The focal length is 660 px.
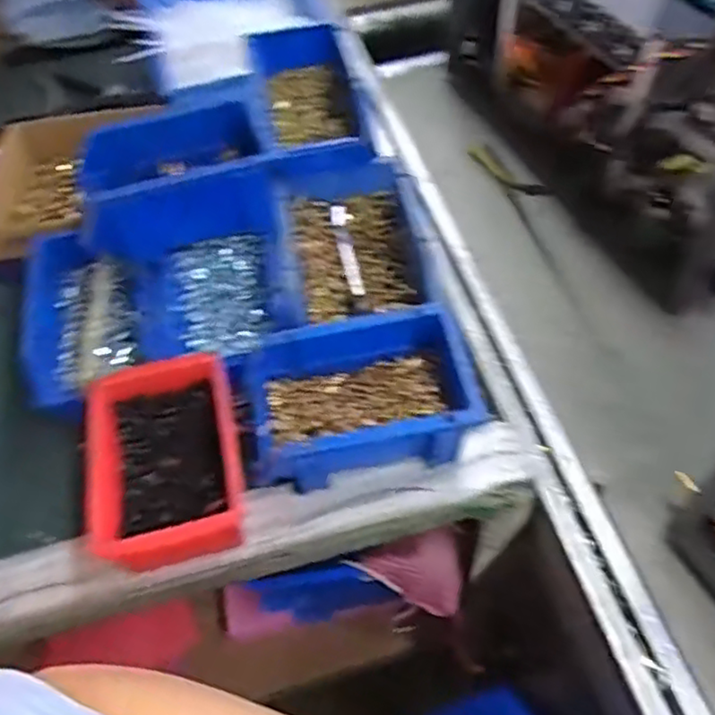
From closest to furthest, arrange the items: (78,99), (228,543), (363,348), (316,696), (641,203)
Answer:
(228,543), (363,348), (641,203), (78,99), (316,696)

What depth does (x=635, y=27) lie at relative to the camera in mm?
566

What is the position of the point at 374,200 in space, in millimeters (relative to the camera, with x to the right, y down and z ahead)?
(16, -144, 603)

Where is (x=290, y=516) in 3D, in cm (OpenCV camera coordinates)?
(-4.8, 11.5, 47.5)

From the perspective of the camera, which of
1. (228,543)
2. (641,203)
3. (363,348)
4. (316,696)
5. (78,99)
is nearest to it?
(228,543)

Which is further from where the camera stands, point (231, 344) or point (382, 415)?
point (231, 344)

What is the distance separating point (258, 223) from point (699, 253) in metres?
0.373

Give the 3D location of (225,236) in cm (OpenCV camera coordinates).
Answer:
(-11.5, -10.5, 57.0)

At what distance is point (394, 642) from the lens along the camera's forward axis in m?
0.778

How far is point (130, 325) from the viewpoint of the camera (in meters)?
0.570

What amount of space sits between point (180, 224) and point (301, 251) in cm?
10.7

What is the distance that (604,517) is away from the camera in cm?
49.0

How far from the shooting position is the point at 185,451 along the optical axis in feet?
1.676

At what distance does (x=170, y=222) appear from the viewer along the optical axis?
0.526 m

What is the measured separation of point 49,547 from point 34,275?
8.90 inches

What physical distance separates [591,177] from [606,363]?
19.7 centimetres

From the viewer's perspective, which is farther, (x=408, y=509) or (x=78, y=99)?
(x=78, y=99)

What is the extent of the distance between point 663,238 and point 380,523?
35.9cm

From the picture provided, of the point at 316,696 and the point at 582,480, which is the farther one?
the point at 316,696

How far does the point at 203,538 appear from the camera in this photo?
0.443 m

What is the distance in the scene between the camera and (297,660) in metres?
0.794

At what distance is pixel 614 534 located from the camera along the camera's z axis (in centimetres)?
48.4

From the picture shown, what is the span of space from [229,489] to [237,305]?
0.610 ft
